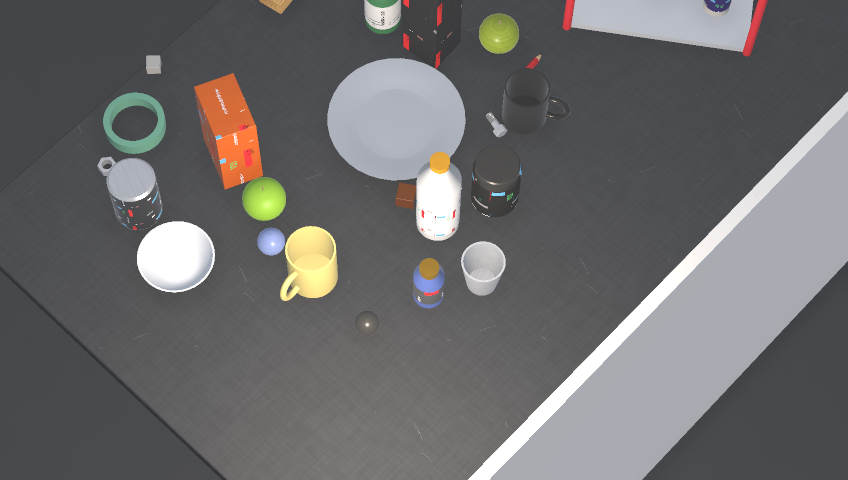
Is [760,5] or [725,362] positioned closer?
[760,5]

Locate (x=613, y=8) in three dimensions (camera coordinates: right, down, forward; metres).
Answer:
(0.309, -0.378, 3.340)

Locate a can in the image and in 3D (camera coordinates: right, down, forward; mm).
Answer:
[134, 193], at (-436, -70, 3083)

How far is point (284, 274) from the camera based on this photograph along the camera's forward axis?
3150mm

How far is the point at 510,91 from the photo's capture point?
127.86 inches

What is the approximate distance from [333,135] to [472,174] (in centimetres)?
24.7

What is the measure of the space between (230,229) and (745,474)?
1247 mm

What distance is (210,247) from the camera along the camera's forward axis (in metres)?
3.142

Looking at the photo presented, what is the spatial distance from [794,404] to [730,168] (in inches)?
34.25

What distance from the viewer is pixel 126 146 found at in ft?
10.541

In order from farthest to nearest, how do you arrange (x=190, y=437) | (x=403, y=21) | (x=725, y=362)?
(x=725, y=362) > (x=403, y=21) > (x=190, y=437)

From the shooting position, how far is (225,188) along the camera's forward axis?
126.23 inches

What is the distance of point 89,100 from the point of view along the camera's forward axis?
421.4 centimetres

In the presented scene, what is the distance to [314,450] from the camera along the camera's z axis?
3033mm

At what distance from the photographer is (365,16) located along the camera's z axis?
10.884 ft

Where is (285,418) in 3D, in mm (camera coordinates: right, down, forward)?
(-207, 266, 3053)

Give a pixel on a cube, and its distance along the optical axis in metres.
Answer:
[406, 195], 3.177 metres

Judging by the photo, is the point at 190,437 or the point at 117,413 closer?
the point at 190,437

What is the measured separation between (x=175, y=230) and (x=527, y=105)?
59.5 centimetres
